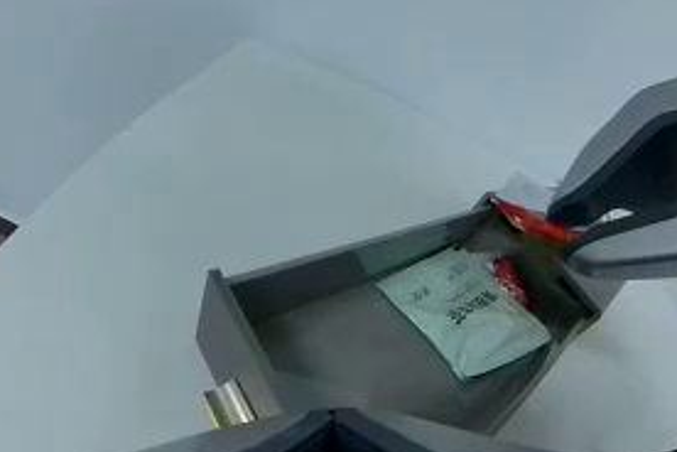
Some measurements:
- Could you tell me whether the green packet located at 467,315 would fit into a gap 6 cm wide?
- No
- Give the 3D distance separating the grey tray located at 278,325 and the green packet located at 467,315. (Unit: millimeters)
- 121 mm
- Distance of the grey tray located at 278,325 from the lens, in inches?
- 7.4 in
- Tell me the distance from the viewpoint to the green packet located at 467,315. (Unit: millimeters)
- 226 mm
